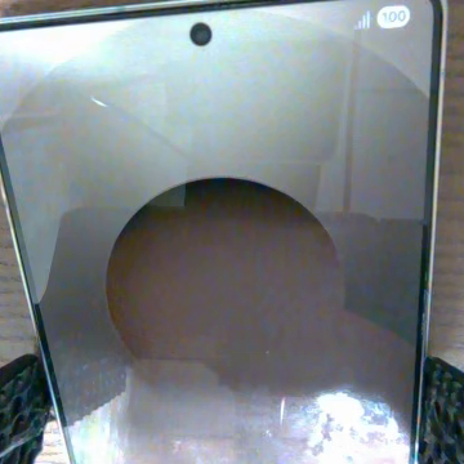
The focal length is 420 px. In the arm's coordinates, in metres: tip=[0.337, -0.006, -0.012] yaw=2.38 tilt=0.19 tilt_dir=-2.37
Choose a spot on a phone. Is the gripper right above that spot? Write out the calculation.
Phone: pixel (213, 129)
Spot straight below the gripper: (228, 380)
Offset right in the picture ≈ -0.004 m
Offset up in the picture ≈ 0.056 m
Picture right, in the arm's axes = (cos(yaw), sin(yaw)) = (cos(2.38), sin(2.38)) = (-0.724, 0.690)
Picture up, in the arm's axes = (-sin(yaw), cos(yaw)) = (-0.690, -0.724)
Move = offset right × picture right + offset up × picture up = -0.004 × (-0.724, 0.690) + 0.056 × (-0.690, -0.724) = (-0.036, -0.043) m
New position = tip + move = (0.337, -0.006) + (-0.036, -0.043) = (0.301, -0.049) m
Length of the move = √((-0.036)² + (-0.043)²) = 0.056 m
Lined up (within 0.02 m)? 0.056 ≥ 0.02, so no
